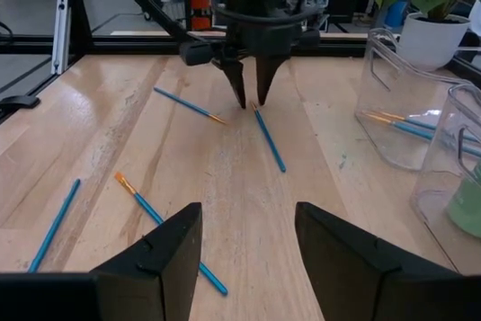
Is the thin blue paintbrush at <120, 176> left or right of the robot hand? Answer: Left
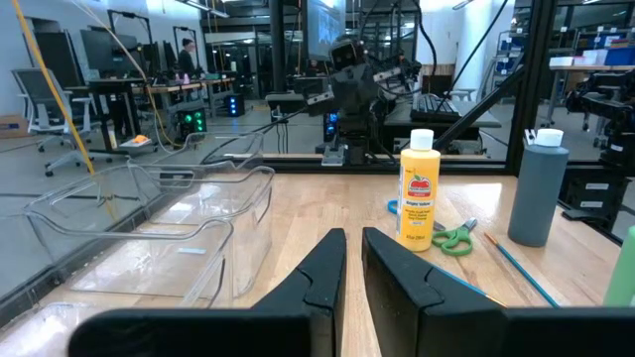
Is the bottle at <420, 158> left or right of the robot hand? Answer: Right
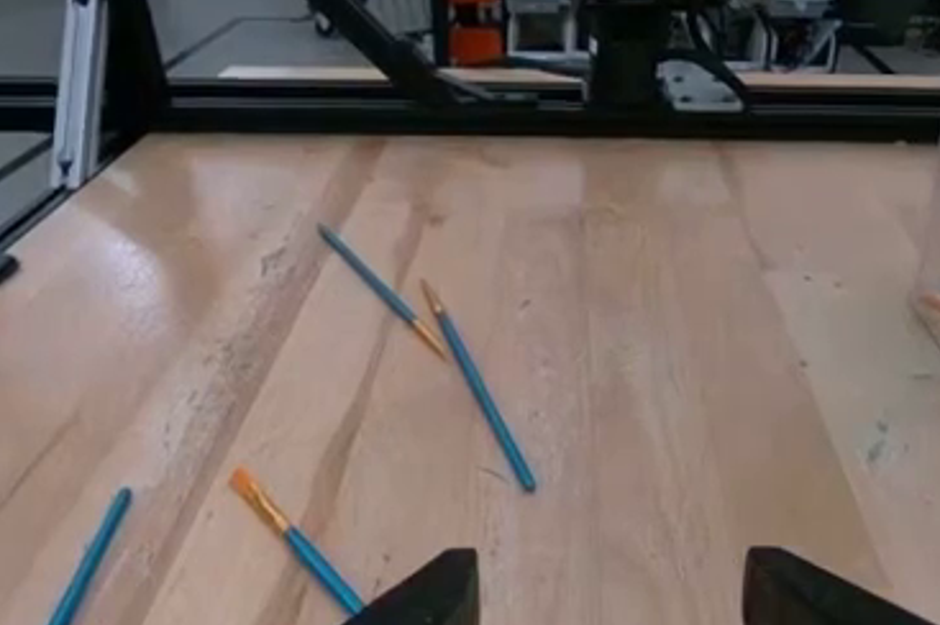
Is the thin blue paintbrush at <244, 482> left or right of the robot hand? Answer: Left
